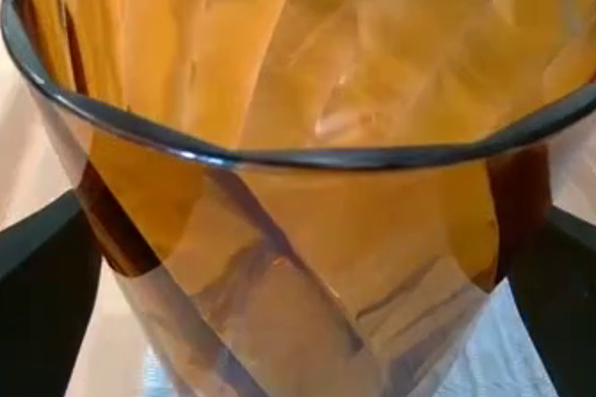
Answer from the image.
[request] Would you say the amber cup near 326,54 is less than 0.03 meters from the gripper's fingertips? Write 1 for yes and 0 for no.
[reply] 0
